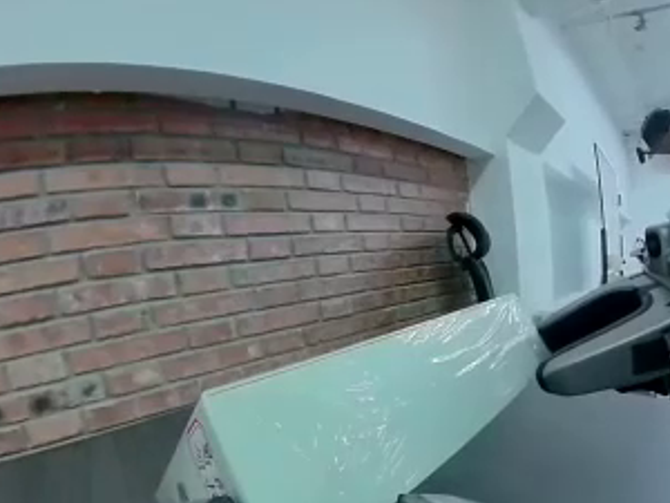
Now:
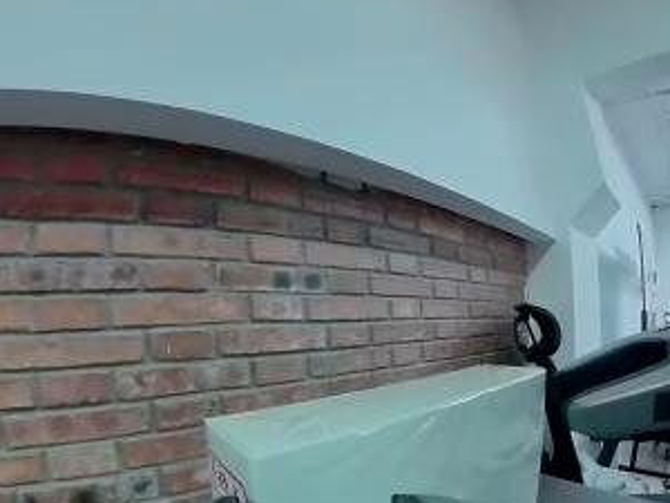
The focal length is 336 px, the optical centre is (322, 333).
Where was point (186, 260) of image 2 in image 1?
[109, 191]
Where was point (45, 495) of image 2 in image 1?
[8, 404]
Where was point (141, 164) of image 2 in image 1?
[64, 115]
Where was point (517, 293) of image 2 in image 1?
[454, 208]
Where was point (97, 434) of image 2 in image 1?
[46, 346]
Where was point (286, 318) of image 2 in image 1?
[206, 234]
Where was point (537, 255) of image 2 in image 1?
[476, 172]
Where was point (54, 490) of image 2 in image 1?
[15, 399]
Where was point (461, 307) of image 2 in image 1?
[391, 220]
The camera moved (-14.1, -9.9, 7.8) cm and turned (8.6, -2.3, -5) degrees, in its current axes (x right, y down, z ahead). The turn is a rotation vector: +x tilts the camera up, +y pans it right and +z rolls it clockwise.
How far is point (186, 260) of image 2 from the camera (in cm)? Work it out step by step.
In image 1: (109, 191)
Lens distortion: too large to triangulate
Depth by eye ≈ 55.1 cm
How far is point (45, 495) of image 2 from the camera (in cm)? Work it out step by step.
In image 1: (8, 404)
Lens distortion: too large to triangulate
Depth by eye ≈ 41.6 cm
